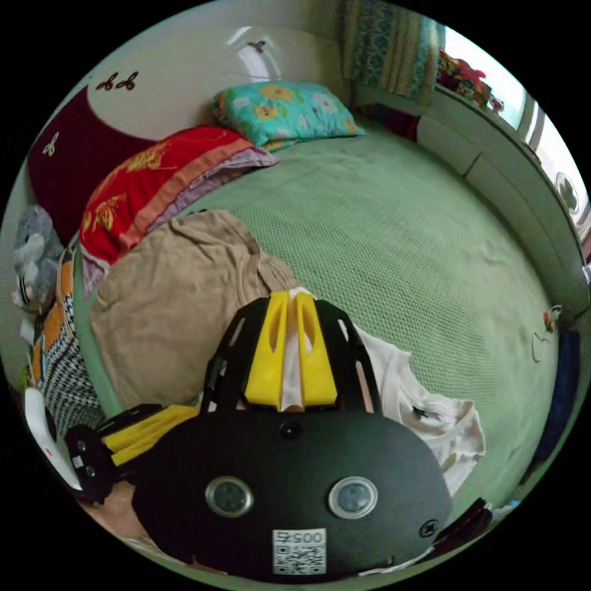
Looking at this photo, what's the depth of the spot at (254, 239)?
Options: 29.0 centimeters | 16.6 centimeters
29.0 centimeters

Which object, the spot at (239, 281) or the spot at (337, 161), has more distance to the camera?
Options: the spot at (239, 281) | the spot at (337, 161)
the spot at (337, 161)

whats closer to the camera the spot at (218, 269) or the spot at (247, 220)
Options: the spot at (247, 220) | the spot at (218, 269)
the spot at (218, 269)

Who's farther from the camera here, the spot at (181, 249) or the spot at (154, 380)?
Options: the spot at (181, 249) | the spot at (154, 380)
the spot at (181, 249)

Distance from the spot at (181, 249) to the spot at (154, 380)?
Options: 23.5 centimeters | 47.7 centimeters | 11.6 centimeters | 5.7 centimeters
23.5 centimeters

Distance, the spot at (218, 269) to the spot at (247, 220)?
Options: 16.1 centimeters | 3.6 centimeters | 33.8 centimeters | 7.6 centimeters
16.1 centimeters

Estimate, in the real 3D scene, the distance from the spot at (337, 161) to the spot at (254, 239).
Options: 46.7 centimeters | 73.2 centimeters
46.7 centimeters

